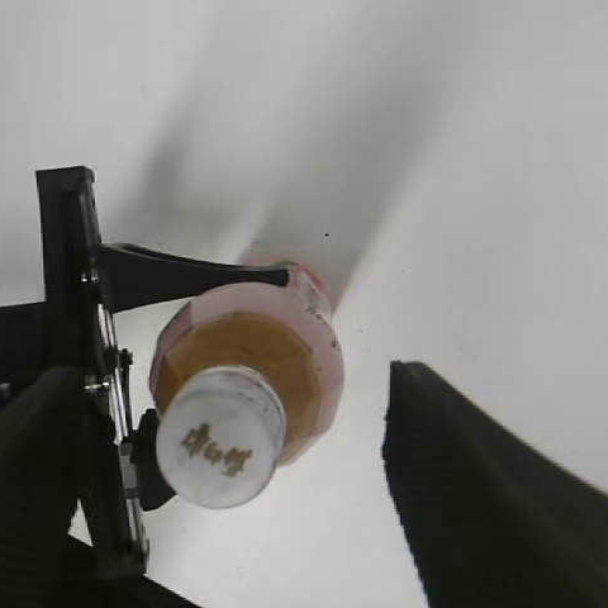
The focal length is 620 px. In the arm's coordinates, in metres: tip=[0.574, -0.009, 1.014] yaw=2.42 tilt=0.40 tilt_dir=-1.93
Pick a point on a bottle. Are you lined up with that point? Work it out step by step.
Bottle: pixel (259, 348)
Going straight down, the gripper lands at: (245, 393)
Offset right in the image ≈ 0.000 m
Offset up in the image ≈ 0.004 m
Image right, in the arm's axes = (cos(yaw), sin(yaw)) = (cos(2.42), sin(2.42)) = (-0.751, 0.661)
Image up, in the arm's axes = (-sin(yaw), cos(yaw)) = (-0.661, -0.751)
Move = offset right × image right + offset up × image up = 0.000 × (-0.751, 0.661) + 0.004 × (-0.661, -0.751) = (-0.003, -0.003) m
Goal = tip + move = (0.574, -0.009) + (-0.003, -0.003) = (0.571, -0.012) m
Distance to move = √((-0.003)² + (-0.003)²) = 0.004 m
Lined up (within 0.02 m)? 0.004 < 0.02, so yes
